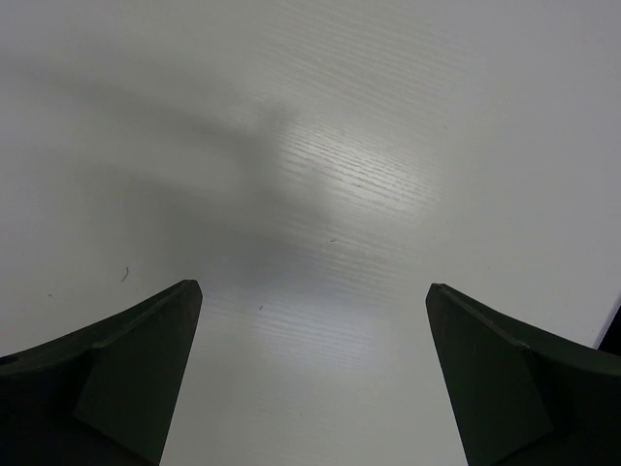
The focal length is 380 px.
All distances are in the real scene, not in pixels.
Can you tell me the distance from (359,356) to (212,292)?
11.5 cm

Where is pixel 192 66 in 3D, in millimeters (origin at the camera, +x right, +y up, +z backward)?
(-73, 100, -221)

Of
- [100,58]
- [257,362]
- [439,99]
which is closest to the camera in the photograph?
[100,58]

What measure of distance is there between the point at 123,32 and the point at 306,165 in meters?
0.127

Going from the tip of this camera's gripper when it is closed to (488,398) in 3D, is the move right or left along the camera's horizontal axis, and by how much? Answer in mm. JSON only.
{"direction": "right", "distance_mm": 47}

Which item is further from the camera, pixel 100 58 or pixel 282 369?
pixel 282 369

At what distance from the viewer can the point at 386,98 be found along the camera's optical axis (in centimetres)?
24.0

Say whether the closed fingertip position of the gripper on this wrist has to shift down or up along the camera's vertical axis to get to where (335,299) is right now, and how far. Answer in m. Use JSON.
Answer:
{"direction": "down", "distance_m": 0.021}

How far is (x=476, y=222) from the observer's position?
26.7 cm

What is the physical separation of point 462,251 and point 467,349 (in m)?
0.173

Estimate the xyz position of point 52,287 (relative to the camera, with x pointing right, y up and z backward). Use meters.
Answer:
(-0.169, -0.032, -0.240)

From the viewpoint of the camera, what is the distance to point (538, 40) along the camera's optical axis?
24.3 centimetres

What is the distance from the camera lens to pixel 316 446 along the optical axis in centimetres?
29.4

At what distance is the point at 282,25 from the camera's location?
0.730 ft

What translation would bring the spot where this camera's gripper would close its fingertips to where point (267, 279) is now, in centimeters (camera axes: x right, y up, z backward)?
(-3.1, -0.6, -10.8)

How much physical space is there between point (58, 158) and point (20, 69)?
0.050m

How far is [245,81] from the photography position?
22.7 centimetres

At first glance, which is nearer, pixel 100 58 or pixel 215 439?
pixel 100 58

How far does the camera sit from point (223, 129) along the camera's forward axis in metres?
0.231

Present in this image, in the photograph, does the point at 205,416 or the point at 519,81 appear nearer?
the point at 519,81

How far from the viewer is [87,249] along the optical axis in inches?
9.36

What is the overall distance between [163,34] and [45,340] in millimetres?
207

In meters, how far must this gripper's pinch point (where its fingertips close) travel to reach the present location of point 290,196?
0.109

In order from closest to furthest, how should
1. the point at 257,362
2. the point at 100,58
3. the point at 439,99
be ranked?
the point at 100,58
the point at 439,99
the point at 257,362

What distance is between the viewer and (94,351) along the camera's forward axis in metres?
0.081

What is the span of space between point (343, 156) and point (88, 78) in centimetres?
15.6

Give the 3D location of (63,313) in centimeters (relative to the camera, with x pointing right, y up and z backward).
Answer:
(-16.5, -4.9, -24.5)
